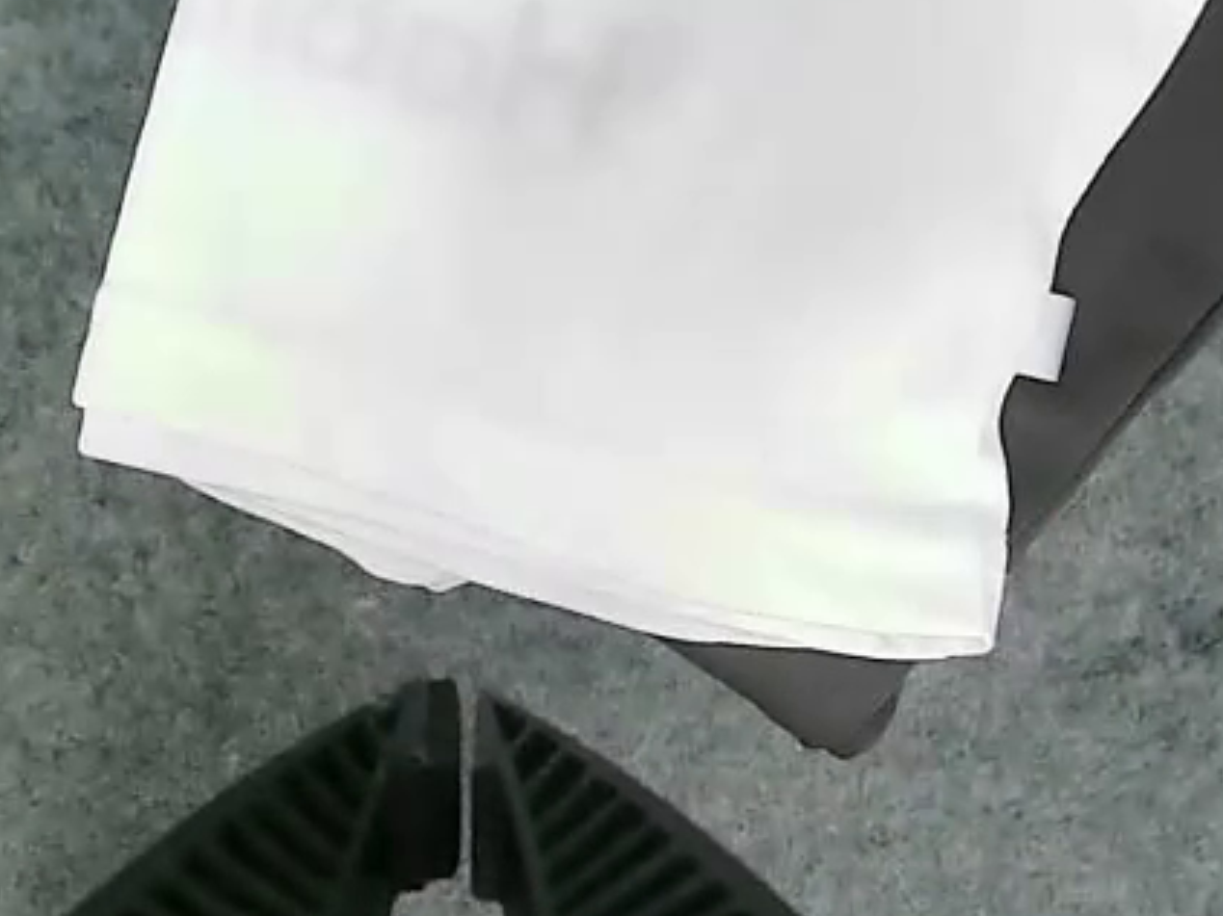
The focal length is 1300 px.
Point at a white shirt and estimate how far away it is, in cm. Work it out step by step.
Pixel: (672, 195)
Edges: (175, 20), (1055, 255)
Size in the image = sqrt((1055 - 175)^2 + (255 - 20)^2) = 911 px
True size ≈ 13.9 cm
Depth = focal length * true size / size in the image = 1300 * 13.9 / 911 = 19.8 cm
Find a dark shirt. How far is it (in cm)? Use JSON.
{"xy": [1221, 195], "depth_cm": 21.2}
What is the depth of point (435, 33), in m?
0.20
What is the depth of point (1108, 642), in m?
0.29
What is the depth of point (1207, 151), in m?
0.21
